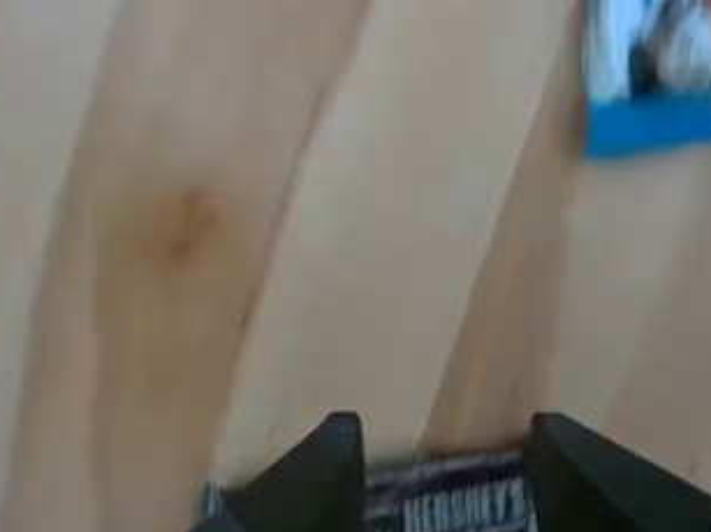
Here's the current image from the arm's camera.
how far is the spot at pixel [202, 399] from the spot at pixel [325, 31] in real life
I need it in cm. 7.7 centimetres
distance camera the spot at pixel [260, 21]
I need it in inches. 5.7 inches
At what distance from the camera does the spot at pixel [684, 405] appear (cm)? 18.8 centimetres
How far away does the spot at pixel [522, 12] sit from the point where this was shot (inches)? 6.4 inches
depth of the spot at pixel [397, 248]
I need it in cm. 15.9 centimetres
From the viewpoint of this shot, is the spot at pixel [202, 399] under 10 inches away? Yes
